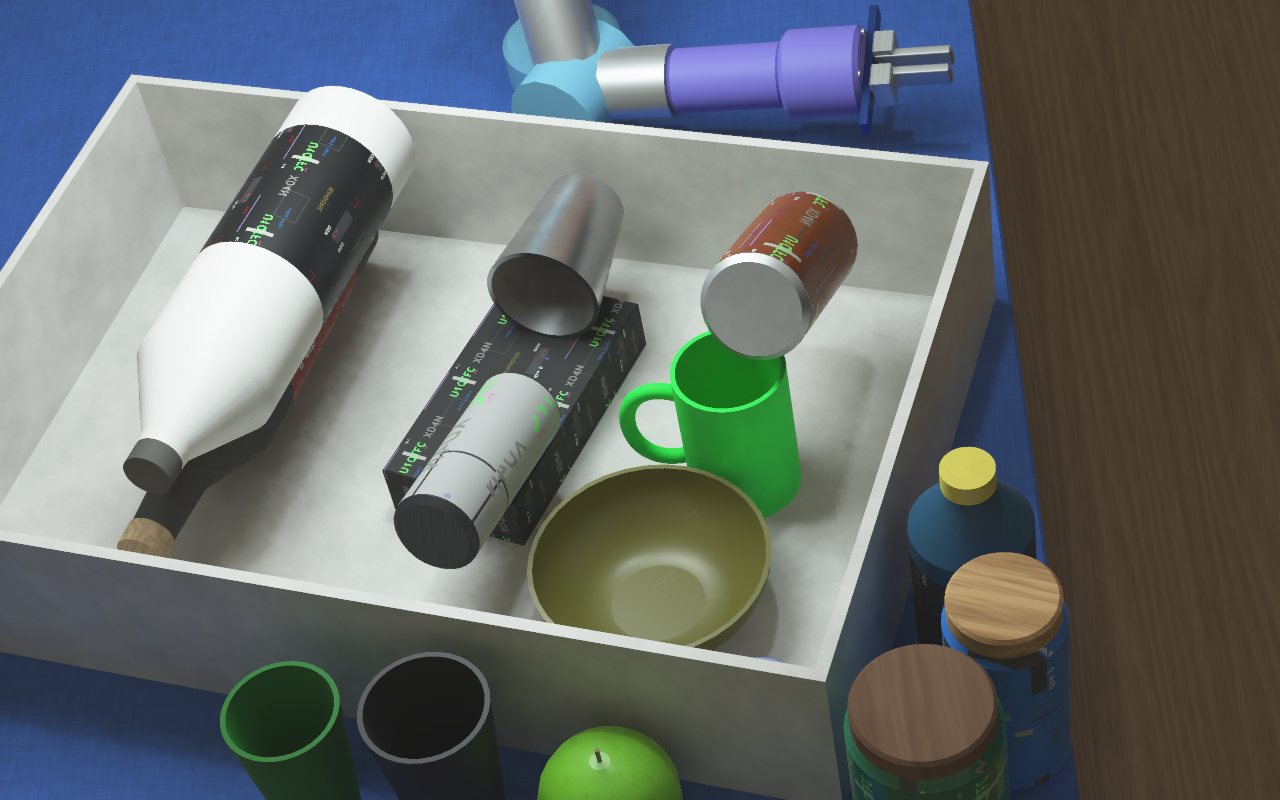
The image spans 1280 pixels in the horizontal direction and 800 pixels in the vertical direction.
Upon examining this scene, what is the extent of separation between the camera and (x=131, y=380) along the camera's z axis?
163.1cm

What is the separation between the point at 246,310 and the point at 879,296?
1.379 ft

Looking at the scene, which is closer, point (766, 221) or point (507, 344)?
point (766, 221)

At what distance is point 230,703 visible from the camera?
51.80 inches

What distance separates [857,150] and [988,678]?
1.398 ft

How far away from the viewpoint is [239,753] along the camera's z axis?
1.291 metres

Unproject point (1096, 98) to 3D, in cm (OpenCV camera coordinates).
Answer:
(55.5, -36.7, 293.4)

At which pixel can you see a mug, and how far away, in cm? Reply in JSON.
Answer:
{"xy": [726, 435], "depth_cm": 141.4}

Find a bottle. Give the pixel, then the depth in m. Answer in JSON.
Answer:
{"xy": [266, 280], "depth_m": 1.448}

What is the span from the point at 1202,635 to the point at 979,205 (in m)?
1.031

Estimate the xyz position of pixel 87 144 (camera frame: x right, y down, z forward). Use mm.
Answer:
(-371, -172, 1622)

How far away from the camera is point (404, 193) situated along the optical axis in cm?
166.1

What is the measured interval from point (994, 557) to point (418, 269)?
0.556 m

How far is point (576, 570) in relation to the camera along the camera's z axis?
144.5cm

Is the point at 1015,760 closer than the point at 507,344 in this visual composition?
Yes

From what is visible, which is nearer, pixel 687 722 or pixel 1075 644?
pixel 687 722

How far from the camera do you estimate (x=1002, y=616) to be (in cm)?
123.2

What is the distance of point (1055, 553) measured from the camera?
2.474 m

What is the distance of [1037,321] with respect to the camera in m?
2.697
